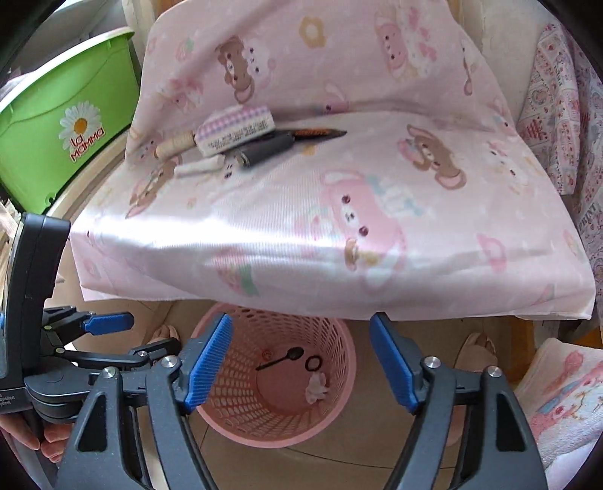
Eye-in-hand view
Query: Is point [244, 339] less than 800 mm away from where the picture was taken?
Result: yes
Query: Out of point [432, 329] and point [358, 102], which is closer in?
Result: point [358, 102]
Query: Pick the farther one: point [303, 296] or point [375, 385].
Result: point [375, 385]
Query: checking depth order, point [341, 312] or point [455, 94] nearer the camera?
Result: point [341, 312]
Query: Could you tell me how far apart point [358, 102] and point [432, 329] really are? A rough figure will do.
Result: around 502 mm
